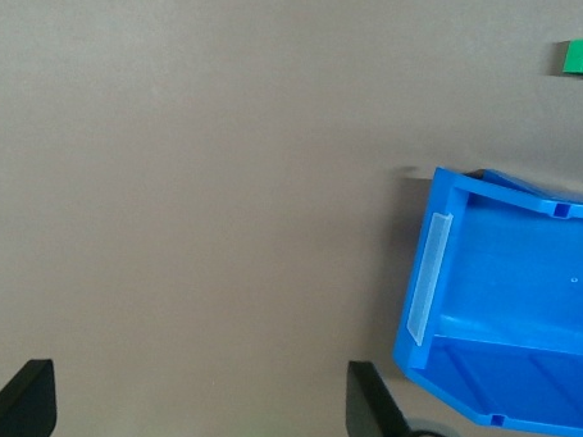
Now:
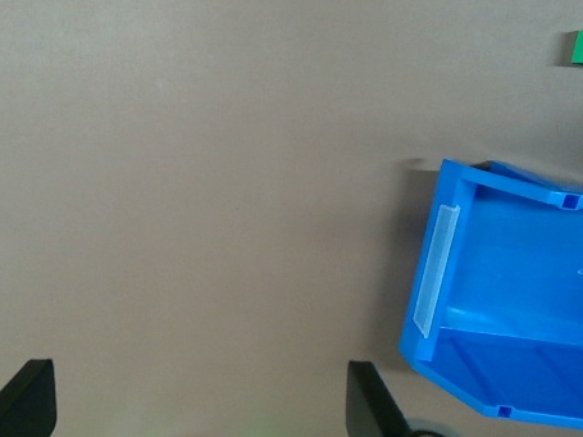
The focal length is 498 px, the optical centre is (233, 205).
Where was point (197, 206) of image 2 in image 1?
[192, 213]
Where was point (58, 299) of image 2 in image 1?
[52, 305]
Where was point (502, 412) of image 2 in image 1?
[495, 420]
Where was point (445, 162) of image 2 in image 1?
[438, 170]
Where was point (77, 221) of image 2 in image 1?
[72, 227]
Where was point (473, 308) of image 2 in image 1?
[467, 316]
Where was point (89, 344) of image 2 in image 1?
[82, 350]
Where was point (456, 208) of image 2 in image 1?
[449, 216]
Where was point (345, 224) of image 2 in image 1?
[339, 232]
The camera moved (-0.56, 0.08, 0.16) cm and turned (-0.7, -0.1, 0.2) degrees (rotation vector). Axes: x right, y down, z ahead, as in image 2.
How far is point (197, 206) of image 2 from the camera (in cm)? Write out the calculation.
Same point in image 1: (192, 213)
Lens distortion: small
Without the rotation = (192, 213) rotated by (0.7, 0.1, -0.2) degrees = (193, 207)
Disparity in x = 193 − 197 = -4 px, too small to triangulate
Depth by eye ≈ 62.0 cm
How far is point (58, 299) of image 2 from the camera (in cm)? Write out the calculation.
Same point in image 1: (52, 305)
Lens distortion: small
Without the rotation = (52, 305) rotated by (0.7, 0.1, -0.2) degrees = (54, 299)
Disparity in x = 54 − 58 = -4 px, too small to triangulate
Depth by eye ≈ 66.9 cm
